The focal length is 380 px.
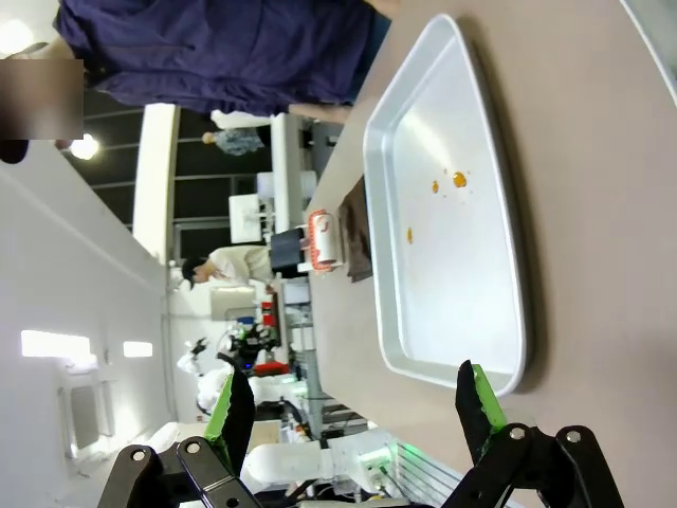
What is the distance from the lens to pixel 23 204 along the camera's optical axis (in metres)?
1.971

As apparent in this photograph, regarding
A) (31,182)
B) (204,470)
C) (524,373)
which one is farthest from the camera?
(31,182)

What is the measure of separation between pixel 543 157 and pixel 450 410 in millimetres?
289

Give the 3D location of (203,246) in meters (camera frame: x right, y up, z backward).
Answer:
(-1.973, 0.219, -5.497)

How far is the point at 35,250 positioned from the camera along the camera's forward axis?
2.126m

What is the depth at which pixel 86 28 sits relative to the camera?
0.521 meters

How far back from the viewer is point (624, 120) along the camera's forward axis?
169mm

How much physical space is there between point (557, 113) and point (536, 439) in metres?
0.228

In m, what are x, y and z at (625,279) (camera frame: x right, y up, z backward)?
(0.169, -0.011, -0.182)

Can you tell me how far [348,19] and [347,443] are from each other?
1.026m

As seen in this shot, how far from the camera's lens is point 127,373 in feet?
11.711

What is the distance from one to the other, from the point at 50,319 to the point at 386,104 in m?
2.850

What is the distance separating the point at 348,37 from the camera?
0.673m

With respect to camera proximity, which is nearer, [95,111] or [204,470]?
[204,470]

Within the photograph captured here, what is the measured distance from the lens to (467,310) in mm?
365

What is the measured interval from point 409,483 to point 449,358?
635 millimetres

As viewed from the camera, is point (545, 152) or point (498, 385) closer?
point (545, 152)

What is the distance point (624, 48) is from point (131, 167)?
557.1 centimetres

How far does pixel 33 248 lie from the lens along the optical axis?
2094 millimetres

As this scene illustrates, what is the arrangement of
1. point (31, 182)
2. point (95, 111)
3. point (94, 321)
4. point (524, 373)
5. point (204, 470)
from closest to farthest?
point (204, 470), point (524, 373), point (31, 182), point (94, 321), point (95, 111)

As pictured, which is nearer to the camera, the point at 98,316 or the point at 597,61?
the point at 597,61

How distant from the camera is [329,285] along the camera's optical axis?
101.1cm

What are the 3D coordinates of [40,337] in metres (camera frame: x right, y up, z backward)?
(-2.052, -0.528, -2.084)
